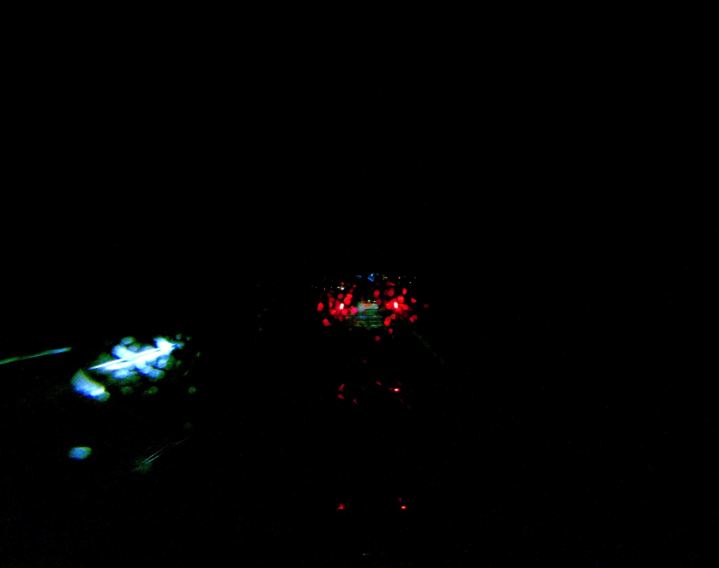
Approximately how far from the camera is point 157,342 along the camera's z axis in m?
4.15

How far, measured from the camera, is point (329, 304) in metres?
7.45

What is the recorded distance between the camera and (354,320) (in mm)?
7368

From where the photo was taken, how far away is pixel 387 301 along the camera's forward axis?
739 centimetres

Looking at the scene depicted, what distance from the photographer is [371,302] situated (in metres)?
7.40

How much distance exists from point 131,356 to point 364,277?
203 inches

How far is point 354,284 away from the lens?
737cm

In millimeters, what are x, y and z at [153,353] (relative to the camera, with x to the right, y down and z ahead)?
(-3165, 1058, 4042)

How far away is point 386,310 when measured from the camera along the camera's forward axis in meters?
7.37

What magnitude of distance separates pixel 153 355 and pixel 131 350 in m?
0.38

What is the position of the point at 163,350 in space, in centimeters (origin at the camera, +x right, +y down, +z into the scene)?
(-310, 103, 415)

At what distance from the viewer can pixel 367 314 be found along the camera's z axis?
737cm

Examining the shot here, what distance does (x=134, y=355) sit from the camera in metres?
4.06

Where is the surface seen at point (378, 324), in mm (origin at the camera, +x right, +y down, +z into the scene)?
(377, 1132, 7337)
